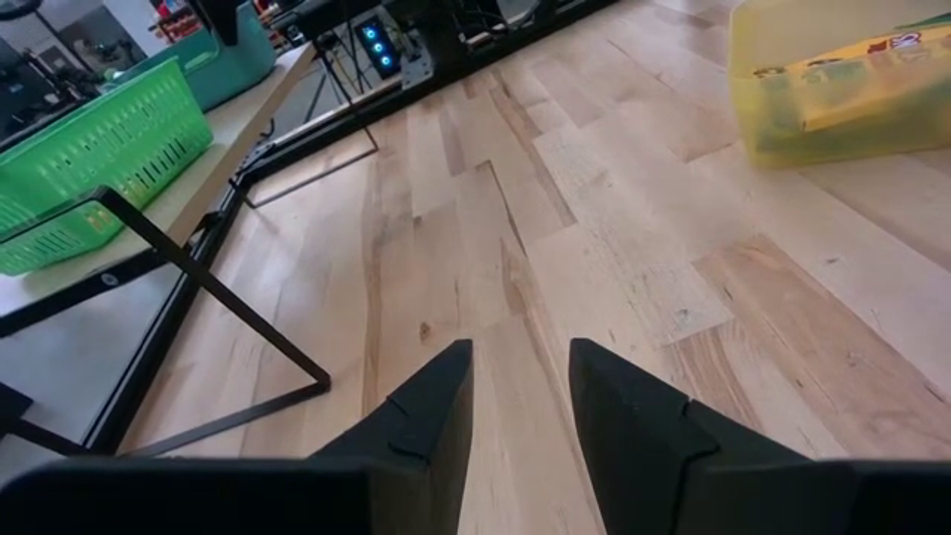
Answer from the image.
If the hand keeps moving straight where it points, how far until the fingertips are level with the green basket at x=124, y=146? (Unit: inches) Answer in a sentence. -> The gripper's remaining advance to be level with the green basket at x=124, y=146 is 7.5 inches.
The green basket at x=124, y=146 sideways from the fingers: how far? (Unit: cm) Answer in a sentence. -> Relative to the jaws, the side-to-side position of the green basket at x=124, y=146 is 22.0 centimetres to the left.
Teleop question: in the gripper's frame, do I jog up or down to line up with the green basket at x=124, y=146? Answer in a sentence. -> In the end effector's frame, pointing straight at the green basket at x=124, y=146 requires the gripper to move up.
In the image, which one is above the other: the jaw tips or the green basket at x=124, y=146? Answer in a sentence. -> The green basket at x=124, y=146 appears above the jaw tips in the image.
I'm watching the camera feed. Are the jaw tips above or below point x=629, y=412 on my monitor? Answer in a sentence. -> In the photo, the jaw tips are above point x=629, y=412.
